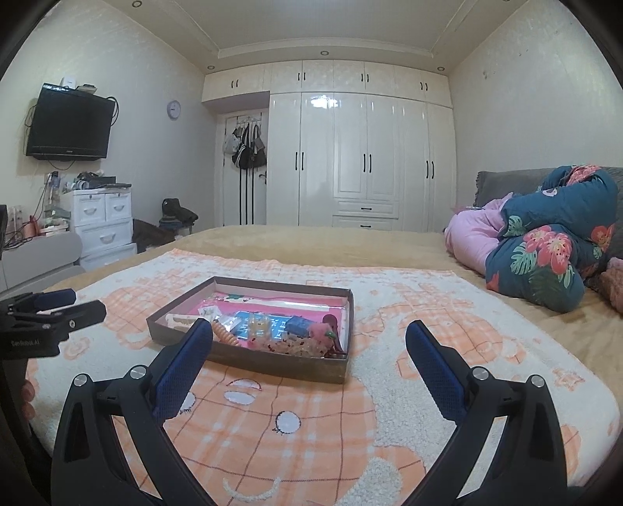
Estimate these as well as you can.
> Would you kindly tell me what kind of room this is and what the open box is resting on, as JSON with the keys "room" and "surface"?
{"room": "bedroom", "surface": "white and orange patterned blanket on a bed"}
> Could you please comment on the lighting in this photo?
The room is evenly and fairly brightly lit, with a glare spot on the wardrobe doors.
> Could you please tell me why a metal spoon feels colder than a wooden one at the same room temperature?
Metal conducts heat away from your hand faster than wood does.
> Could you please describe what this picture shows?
A pair of black gripper jaws is held over a bed with a patterned blanket, where an open box of small colourful items sits, with bundled bedding, white wardrobes and a wall-mounted TV in the background.
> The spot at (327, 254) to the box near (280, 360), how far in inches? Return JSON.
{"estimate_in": 26.5}
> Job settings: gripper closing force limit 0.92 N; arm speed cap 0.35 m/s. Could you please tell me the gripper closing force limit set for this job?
0.92 N
